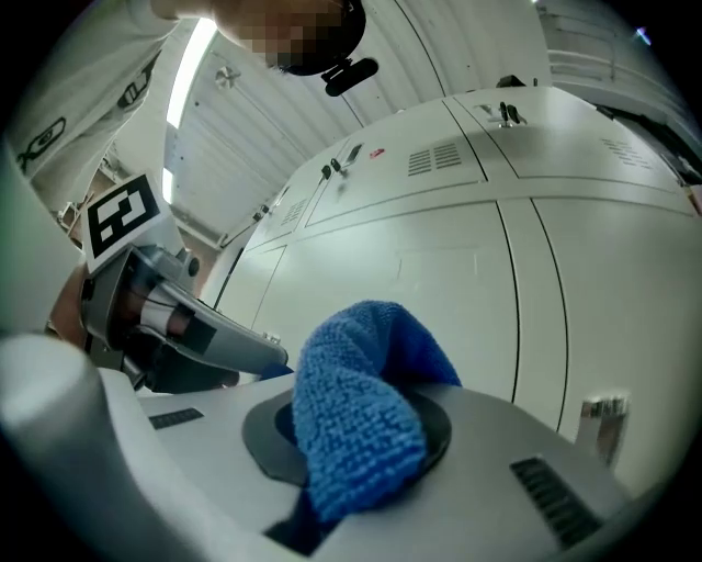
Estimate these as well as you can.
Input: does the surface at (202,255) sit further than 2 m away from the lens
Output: Yes
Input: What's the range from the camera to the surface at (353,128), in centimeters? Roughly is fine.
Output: 120 cm
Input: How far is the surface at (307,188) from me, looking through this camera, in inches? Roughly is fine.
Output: 15 in
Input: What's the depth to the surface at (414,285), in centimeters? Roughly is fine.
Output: 12 cm
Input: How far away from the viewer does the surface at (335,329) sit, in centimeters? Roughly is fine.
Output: 6 cm
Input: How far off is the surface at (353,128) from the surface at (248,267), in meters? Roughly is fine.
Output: 1.62 m
